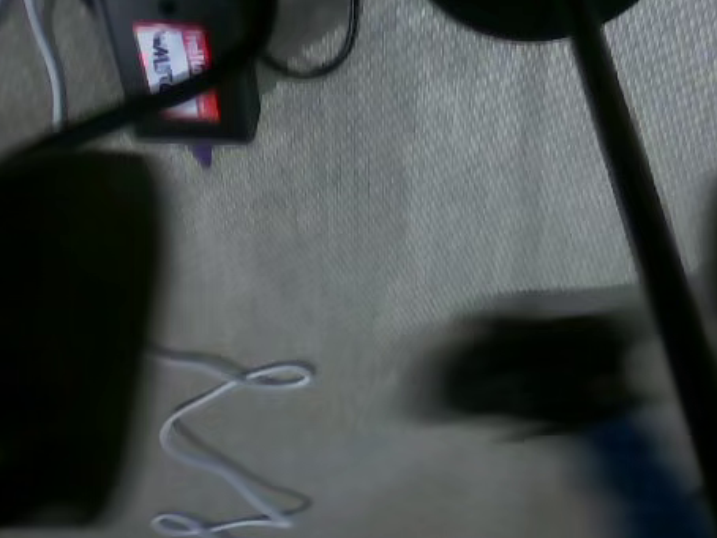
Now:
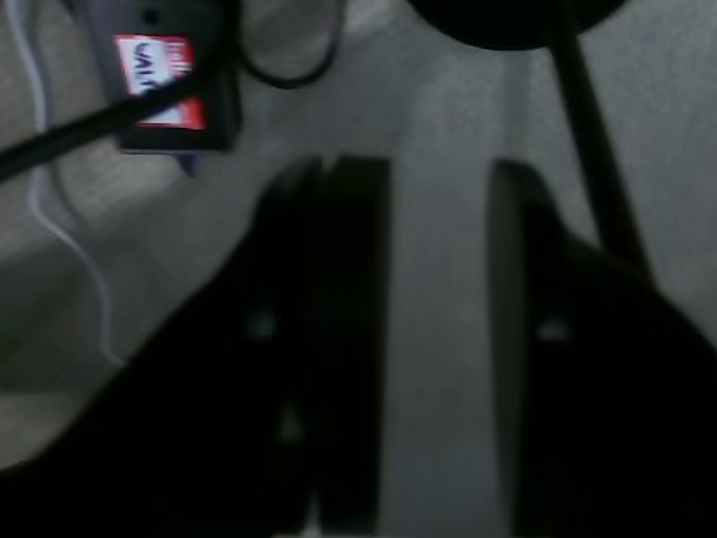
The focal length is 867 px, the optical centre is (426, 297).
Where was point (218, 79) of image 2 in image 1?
[236, 70]
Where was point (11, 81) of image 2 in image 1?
[28, 71]
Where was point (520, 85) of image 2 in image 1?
[537, 78]
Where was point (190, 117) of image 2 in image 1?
[208, 108]
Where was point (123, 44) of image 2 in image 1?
[141, 35]
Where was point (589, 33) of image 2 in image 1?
[609, 27]
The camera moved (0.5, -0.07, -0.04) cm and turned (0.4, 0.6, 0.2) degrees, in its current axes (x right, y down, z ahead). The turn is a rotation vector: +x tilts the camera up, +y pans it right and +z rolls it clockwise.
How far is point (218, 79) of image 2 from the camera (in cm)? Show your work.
In image 1: (236, 70)
Lens distortion: small
With the camera's turn undone = (236, 70) rotated by (-0.4, -0.6, -0.2) degrees = (226, 77)
Disparity in x = 226 − 218 = 8 px, too small to triangulate
Estimated depth ≈ 64.6 cm
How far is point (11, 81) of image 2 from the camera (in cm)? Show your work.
In image 1: (28, 71)
Lens distortion: small
With the camera's turn undone = (28, 71) rotated by (-0.4, -0.6, -0.2) degrees = (17, 78)
Disparity in x = 17 − 11 = 6 px, too small to triangulate
Estimated depth ≈ 73.9 cm
